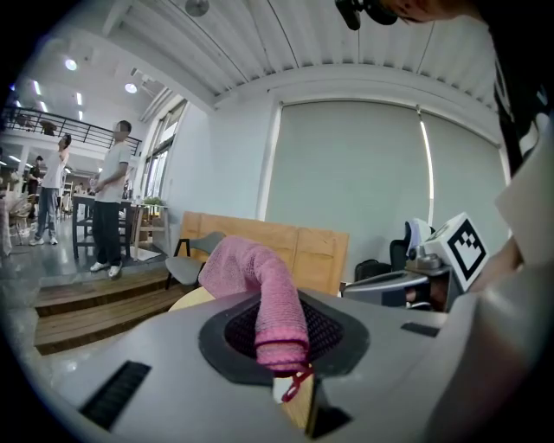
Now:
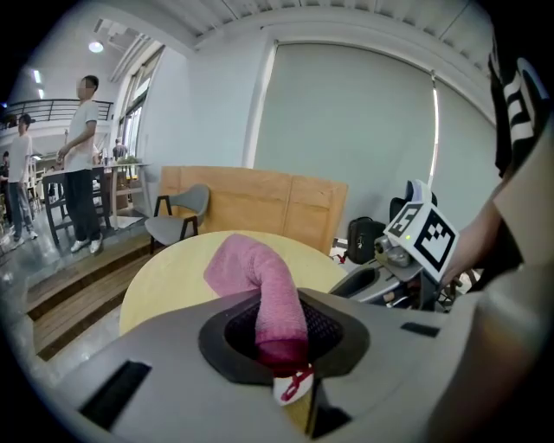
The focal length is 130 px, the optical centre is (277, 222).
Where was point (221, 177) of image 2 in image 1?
[236, 227]
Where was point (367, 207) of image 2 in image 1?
[371, 250]
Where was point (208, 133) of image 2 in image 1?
[226, 187]
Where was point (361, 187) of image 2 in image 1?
[363, 232]
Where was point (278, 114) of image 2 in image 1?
[285, 172]
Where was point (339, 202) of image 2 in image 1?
[342, 249]
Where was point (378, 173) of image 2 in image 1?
[378, 217]
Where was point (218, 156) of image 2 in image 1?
[235, 208]
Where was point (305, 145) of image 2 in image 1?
[309, 198]
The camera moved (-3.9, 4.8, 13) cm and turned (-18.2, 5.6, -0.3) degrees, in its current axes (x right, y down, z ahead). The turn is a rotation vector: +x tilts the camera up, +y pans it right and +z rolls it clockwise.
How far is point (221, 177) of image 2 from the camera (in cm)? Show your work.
Match in image 1: (236, 227)
Lens distortion: small
Corrected for the turn = (236, 227) rotated by (18.2, -5.6, 0.3) degrees = (220, 184)
Parallax in y = 184 - 177 = 7 px, too small to triangulate
Estimated depth ~ 109.4 cm
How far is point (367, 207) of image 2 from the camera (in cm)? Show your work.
Match in image 1: (371, 250)
Lens distortion: too large to triangulate
Estimated depth ~ 105.4 cm
